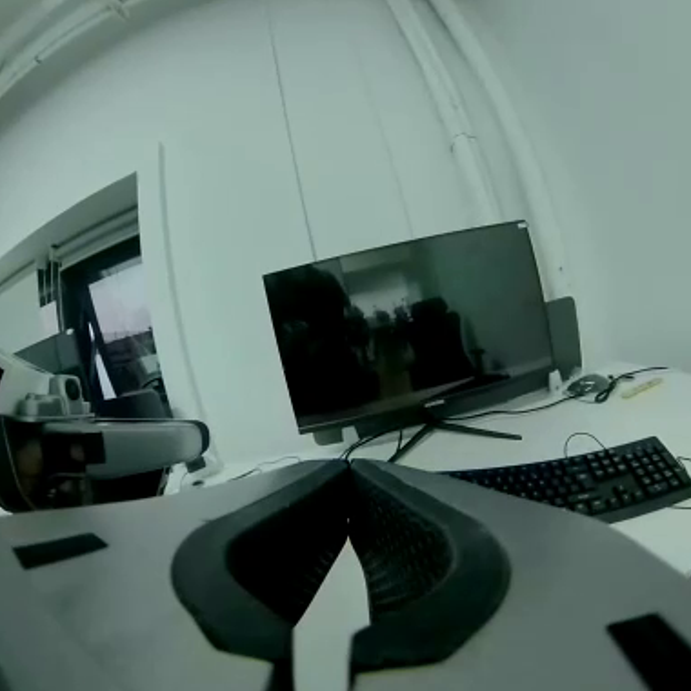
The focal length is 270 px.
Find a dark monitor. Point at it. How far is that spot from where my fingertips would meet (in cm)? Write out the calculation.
Where the fingertips would meet: at (331, 456), depth ≈ 10.7 cm
Dark monitor: at (390, 335), depth ≈ 58.5 cm
Forward = object depth - fingertip depth = 58.5 - 10.7 = 47.8 cm
Right of the fingertips ≈ 9.6 cm
Down from the fingertips ≈ -3.4 cm
Total distance = √(forward² + right² + down²) = √(47.8² + 9.6² + (-3.4)²) = 48.9 cm
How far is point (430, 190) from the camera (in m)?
0.811
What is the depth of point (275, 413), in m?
0.815
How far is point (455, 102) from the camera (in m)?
0.725
